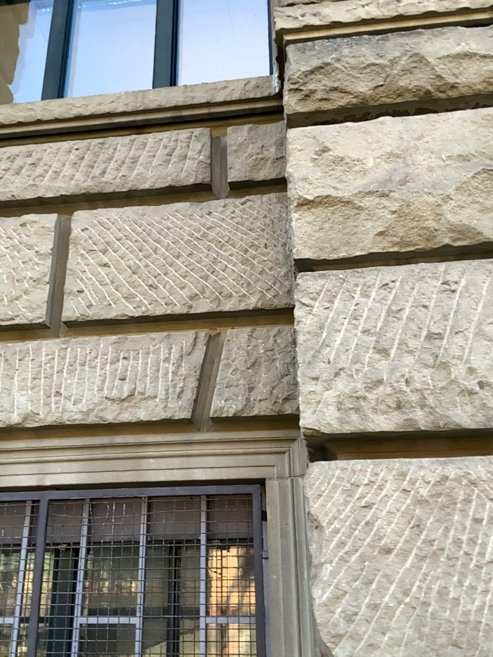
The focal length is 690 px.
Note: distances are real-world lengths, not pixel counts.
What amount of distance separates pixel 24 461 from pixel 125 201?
96cm

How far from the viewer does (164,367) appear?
2.21 meters

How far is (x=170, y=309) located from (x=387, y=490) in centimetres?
99

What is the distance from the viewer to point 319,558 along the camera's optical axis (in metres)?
1.57

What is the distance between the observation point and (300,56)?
7.12 feet

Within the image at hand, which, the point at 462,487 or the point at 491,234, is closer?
the point at 462,487

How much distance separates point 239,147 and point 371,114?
56 centimetres

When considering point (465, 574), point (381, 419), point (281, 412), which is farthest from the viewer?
point (281, 412)

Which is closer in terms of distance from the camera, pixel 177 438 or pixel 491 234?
pixel 491 234

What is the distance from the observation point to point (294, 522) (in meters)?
2.00

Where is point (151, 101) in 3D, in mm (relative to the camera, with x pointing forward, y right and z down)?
(2614, -368, -878)

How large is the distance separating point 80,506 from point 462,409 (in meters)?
1.26

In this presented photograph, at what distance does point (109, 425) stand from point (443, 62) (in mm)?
1508

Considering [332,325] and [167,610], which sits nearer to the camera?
[332,325]

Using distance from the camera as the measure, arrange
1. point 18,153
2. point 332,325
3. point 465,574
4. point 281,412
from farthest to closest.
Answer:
point 18,153
point 281,412
point 332,325
point 465,574

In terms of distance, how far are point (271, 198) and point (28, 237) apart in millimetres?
890

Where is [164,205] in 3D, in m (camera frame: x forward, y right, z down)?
(2.44, -0.29, -0.44)

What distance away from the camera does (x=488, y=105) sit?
203 centimetres

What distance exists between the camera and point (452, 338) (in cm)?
170

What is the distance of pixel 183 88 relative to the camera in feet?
8.62

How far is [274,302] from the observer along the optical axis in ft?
7.36

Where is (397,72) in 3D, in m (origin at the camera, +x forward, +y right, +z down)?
(2.05, 0.45, -0.77)

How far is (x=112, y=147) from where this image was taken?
8.37ft
